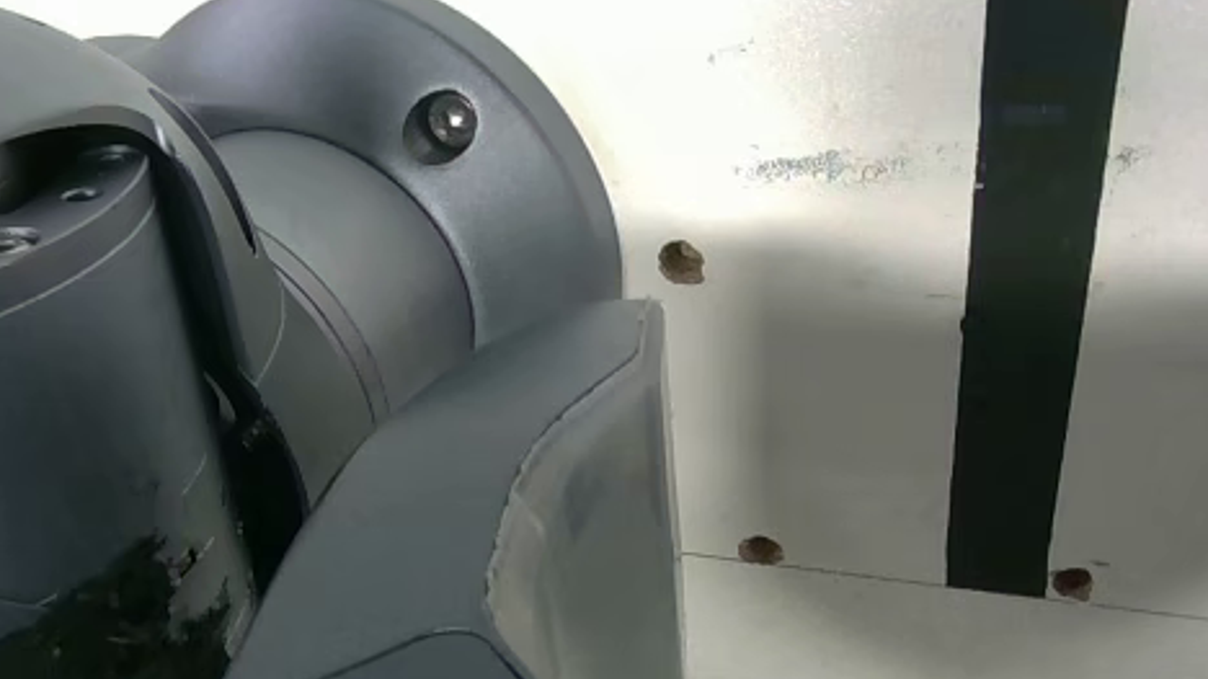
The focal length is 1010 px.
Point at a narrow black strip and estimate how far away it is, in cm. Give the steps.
Pixel: (1038, 174)
Edges: (976, 177), (1100, 191)
Size in pixels = sqrt((1100 - 976)^2 + (191 - 177)^2) = 125 px
Actual size: about 2.0 cm
Distance = focal length * actual size / size in pixels = 1010 * 2.0 / 125 = 16.2 cm
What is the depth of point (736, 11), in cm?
16.4
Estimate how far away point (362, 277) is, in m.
0.156
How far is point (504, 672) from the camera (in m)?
0.072
